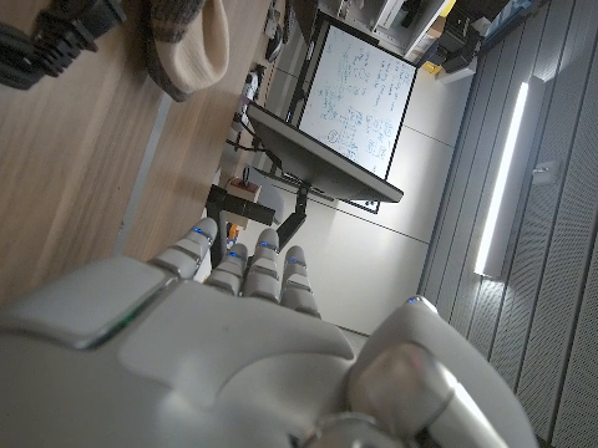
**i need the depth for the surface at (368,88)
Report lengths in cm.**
The depth is 203.0 cm.

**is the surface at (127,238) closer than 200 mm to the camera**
Nope.

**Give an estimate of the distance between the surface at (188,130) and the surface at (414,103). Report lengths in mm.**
Best guess: 2526 mm.

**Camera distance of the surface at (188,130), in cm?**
The camera is 33.8 cm from the surface at (188,130).

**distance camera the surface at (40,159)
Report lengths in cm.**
That's 15.7 cm.

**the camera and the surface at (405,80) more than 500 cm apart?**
Nope.

